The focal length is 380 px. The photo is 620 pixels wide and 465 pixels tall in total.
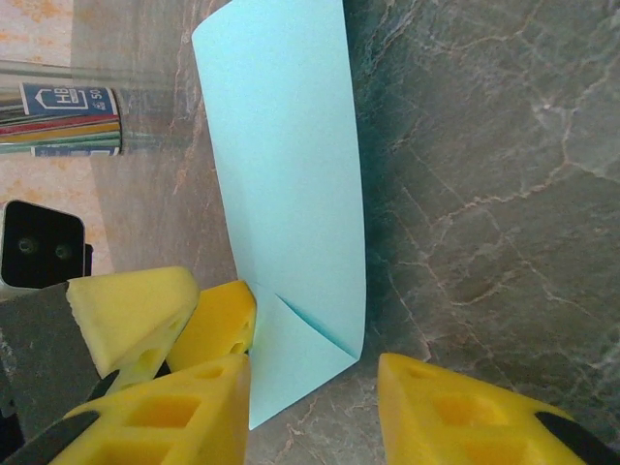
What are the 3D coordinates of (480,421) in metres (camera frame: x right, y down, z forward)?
(0.031, 0.036, 0.070)

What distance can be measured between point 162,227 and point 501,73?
275 mm

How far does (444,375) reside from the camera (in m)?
0.077

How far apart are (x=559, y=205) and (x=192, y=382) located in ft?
0.260

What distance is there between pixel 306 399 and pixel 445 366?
0.265 feet

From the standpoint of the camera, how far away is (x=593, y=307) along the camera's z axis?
0.230ft

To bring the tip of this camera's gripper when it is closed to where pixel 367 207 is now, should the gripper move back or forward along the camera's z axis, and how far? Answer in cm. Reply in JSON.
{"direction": "forward", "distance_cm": 2.0}

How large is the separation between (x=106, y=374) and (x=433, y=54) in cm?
12.4

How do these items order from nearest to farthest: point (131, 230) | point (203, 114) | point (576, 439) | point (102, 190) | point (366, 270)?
point (576, 439) < point (366, 270) < point (203, 114) < point (131, 230) < point (102, 190)

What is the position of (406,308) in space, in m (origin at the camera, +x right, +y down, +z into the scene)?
(0.026, 0.023, 0.108)

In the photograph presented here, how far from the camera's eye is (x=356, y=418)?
5.29 inches

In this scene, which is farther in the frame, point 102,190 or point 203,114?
point 102,190

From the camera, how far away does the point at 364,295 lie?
0.120 meters

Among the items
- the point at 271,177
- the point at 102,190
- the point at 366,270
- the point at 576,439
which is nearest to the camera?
the point at 576,439

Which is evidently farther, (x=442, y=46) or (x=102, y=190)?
(x=102, y=190)

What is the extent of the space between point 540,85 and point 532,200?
0.072 ft

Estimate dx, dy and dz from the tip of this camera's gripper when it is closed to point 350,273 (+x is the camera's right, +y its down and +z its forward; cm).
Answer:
(1.1, -2.1, 2.9)

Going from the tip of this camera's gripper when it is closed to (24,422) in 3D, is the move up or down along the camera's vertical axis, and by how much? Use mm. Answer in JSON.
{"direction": "down", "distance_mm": 23}

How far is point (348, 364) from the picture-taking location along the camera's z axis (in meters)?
0.130

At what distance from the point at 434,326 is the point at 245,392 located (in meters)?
0.051

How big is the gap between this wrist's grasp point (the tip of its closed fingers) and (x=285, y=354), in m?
0.067

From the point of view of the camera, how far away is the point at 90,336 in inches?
4.51

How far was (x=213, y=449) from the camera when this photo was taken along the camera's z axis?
0.063m

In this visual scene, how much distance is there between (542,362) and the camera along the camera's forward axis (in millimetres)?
79

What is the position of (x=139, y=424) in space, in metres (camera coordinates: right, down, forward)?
(-0.031, 0.035, 0.068)

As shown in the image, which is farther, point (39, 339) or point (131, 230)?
point (131, 230)

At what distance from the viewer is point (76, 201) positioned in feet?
1.988
